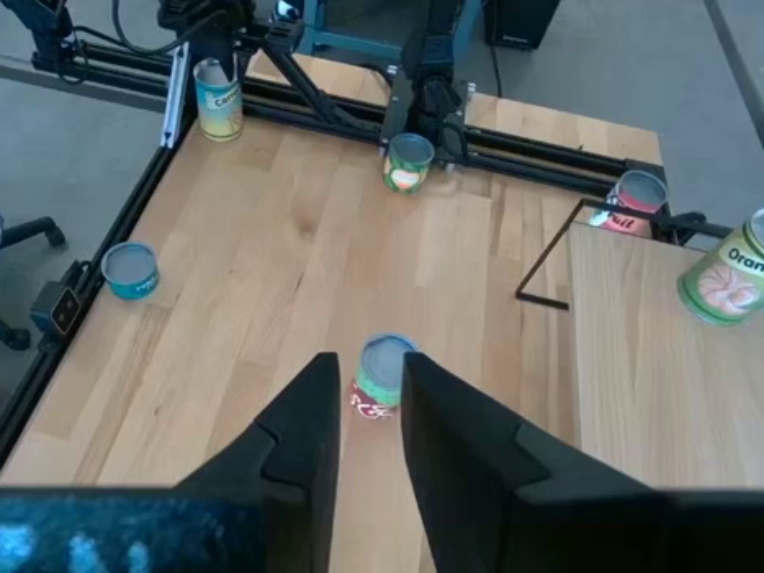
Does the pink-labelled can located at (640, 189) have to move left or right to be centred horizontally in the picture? Left.
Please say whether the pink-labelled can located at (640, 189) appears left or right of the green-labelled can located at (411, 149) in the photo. Right.
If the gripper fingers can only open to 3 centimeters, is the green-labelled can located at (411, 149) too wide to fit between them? Yes.
